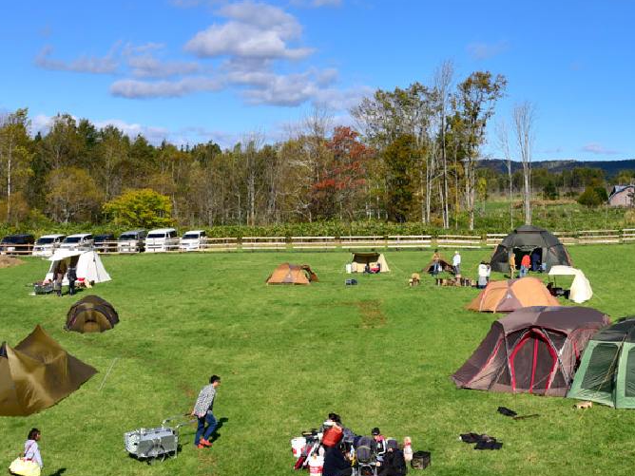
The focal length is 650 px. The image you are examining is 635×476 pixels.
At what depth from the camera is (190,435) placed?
15.2 m

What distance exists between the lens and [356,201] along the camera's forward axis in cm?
7903

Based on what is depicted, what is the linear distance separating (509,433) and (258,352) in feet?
32.2

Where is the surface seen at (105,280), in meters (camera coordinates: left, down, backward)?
(11.78, 2.38, -36.93)

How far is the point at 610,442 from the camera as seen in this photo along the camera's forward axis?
44.3 ft

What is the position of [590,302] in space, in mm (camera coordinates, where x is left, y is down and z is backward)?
(-12028, 2850, -27968)

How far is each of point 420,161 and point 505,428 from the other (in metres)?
59.2

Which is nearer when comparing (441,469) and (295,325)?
(441,469)

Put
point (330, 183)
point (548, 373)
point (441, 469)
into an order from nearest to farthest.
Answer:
point (441, 469)
point (548, 373)
point (330, 183)

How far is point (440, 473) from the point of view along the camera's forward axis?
12.6 m

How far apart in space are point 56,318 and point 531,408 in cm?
2031

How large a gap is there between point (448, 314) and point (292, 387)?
393 inches

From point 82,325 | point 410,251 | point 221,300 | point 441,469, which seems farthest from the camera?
point 410,251

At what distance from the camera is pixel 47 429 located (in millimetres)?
15770

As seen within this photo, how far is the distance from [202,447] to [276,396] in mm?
3450

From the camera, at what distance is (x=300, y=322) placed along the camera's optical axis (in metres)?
26.0

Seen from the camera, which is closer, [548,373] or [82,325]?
[548,373]

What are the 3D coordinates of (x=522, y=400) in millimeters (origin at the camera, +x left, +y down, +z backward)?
(-5194, 4120, -16247)

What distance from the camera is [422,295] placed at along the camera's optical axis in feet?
100

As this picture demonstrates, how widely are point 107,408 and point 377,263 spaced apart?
23.7 metres

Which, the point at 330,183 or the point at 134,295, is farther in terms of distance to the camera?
the point at 330,183

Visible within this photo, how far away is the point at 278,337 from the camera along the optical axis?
2371 cm

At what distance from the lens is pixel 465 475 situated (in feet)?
41.0
